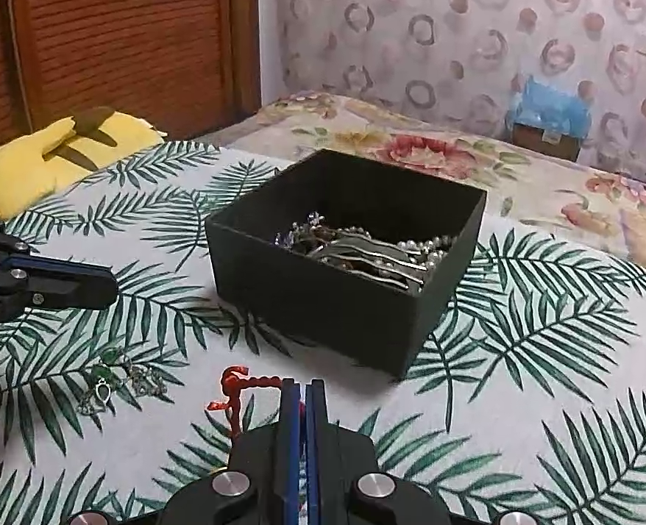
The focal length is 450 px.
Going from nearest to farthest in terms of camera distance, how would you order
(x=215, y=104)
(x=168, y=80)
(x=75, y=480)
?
(x=75, y=480) → (x=168, y=80) → (x=215, y=104)

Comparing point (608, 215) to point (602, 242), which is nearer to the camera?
point (602, 242)

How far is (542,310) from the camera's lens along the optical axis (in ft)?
0.888

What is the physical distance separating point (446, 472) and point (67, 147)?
0.770m

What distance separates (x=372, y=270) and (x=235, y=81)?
1327 millimetres

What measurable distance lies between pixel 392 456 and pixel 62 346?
0.660 feet

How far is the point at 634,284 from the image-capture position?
28.9 cm

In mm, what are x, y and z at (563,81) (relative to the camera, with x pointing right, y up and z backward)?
(1076, 816, -1708)

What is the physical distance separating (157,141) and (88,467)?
0.710 metres

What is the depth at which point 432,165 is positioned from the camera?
1171 millimetres

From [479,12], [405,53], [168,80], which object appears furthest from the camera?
[405,53]

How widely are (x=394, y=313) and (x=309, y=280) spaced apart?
46mm

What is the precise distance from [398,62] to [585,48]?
895 mm

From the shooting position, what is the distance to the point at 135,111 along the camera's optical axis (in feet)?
3.530

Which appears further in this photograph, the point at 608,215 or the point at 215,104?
the point at 215,104

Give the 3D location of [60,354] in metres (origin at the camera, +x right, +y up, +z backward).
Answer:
(-0.157, -0.054, -0.236)

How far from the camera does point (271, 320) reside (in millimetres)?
259

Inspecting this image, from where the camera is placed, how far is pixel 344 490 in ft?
0.257

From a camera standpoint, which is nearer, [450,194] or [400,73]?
[450,194]

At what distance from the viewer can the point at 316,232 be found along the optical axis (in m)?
0.278

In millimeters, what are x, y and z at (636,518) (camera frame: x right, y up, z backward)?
(150, -117, -149)

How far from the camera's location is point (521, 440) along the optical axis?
19.3cm

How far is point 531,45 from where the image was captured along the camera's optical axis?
1.699 meters
